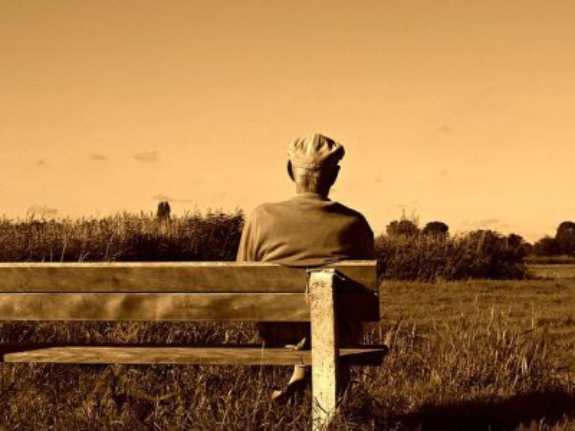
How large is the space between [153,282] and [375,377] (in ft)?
9.89

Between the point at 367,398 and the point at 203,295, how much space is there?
997 millimetres

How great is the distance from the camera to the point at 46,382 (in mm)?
6702

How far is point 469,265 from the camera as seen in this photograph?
33897 millimetres

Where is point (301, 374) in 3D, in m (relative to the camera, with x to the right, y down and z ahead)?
(0.07, 0.77, 5.20)

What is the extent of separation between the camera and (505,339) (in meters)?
7.72

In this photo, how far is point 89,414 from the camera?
5094mm

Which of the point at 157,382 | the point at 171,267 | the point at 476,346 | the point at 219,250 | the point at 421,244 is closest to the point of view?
the point at 171,267

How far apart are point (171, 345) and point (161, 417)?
48 centimetres

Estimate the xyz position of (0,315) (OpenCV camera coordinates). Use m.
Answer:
(-1.35, 0.47, 5.00)

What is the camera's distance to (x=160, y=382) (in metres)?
6.58

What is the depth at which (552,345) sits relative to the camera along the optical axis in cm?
1223

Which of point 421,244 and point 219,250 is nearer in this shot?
point 219,250

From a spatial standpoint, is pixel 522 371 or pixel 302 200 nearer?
pixel 302 200

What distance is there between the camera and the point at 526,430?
5627 mm

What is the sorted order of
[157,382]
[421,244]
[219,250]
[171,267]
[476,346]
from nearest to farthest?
[171,267]
[157,382]
[476,346]
[219,250]
[421,244]

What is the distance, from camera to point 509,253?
3541 centimetres

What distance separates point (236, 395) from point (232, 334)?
295 centimetres

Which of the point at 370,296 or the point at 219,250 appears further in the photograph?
the point at 219,250

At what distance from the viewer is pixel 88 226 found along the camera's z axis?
76.1 feet

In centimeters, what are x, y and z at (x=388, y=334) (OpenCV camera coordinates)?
(81, 95, 863)

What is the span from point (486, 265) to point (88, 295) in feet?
98.9

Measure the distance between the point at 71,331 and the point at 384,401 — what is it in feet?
11.8
